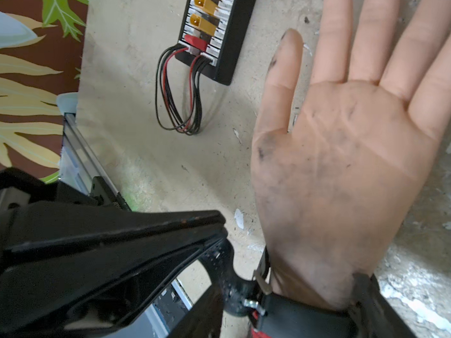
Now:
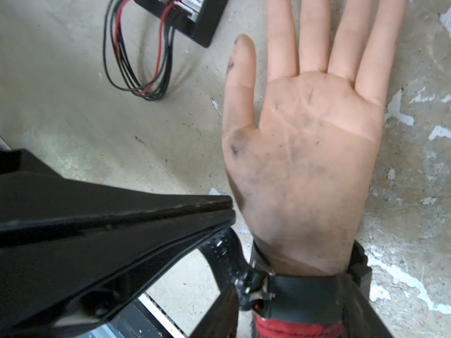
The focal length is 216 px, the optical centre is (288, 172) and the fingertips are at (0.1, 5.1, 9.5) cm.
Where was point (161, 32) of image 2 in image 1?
[190, 79]
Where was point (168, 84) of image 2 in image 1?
[201, 120]
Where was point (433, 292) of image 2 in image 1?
out of view
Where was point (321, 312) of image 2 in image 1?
out of view
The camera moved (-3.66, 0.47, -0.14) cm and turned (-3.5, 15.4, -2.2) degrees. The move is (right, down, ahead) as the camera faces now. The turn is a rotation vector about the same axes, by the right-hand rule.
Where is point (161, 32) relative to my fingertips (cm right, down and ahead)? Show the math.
Match in image 1: (190, 79)
Lens distortion: small
Corrected for the turn = (190, 79) rotated by (3.5, -15.4, 2.2) degrees = (108, 38)
Disparity in x = 108 - 161 = -53 px
Pixels from centre = 108 - 288 = -180 px
Depth = (focal length · move right - pixels from centre · move ahead) / disparity = (216 · (-3.66) - (-180) · (-0.14)) / (-53) = (-790.56 - 25.2) / (-53) = -815.76 / (-53) = 15.4 cm
Right of the camera ≈ -9.1 cm
Down from the camera ≈ -9.3 cm
Offset = (right, down, depth) - fingertips = (-9.1, -9.3, 15.4) - (0.1, 5.1, 9.5) = (-9.2, -14.4, 5.9) cm
Between the fingers? no
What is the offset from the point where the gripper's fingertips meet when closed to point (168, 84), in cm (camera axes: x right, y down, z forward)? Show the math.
Match in image 1: (201, 120)
Lens distortion: small
Corrected for the turn = (201, 120) rotated by (3.5, -15.4, 2.2) degrees = (123, 91)
Disparity in x = 123 - 168 = -45 px
Pixels from centre = 123 - 288 = -165 px
Depth = (focal length · move right - pixels from centre · move ahead) / disparity = (216 · (-3.66) - (-165) · (-0.14)) / (-45) = (-790.56 - 23.1) / (-45) = -813.66 / (-45) = 18.1 cm
Right of the camera ≈ -10.1 cm
Down from the camera ≈ -6.9 cm
Offset = (right, down, depth) - fingertips = (-10.1, -6.9, 18.1) - (0.1, 5.1, 9.5) = (-10.2, -12.0, 8.6) cm
Between the fingers? no
